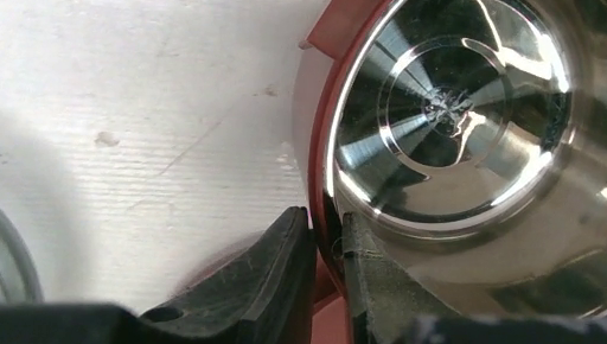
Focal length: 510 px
Depth to the surface at (349, 148), please. [cm] A rough figure will do. Number only.
20
is the surface at (592, 16) nearer to camera compared to the surface at (292, 184)
yes
How far does the camera sit from the surface at (125, 42)? [cm] A rough figure will do. Number only.
21
whether the surface at (492, 83) is farther from the viewer than the surface at (224, 196)
no
I'd like to know the distance between the surface at (125, 42) and the surface at (292, 184). [cm] A rough figure will do. Number only.
9
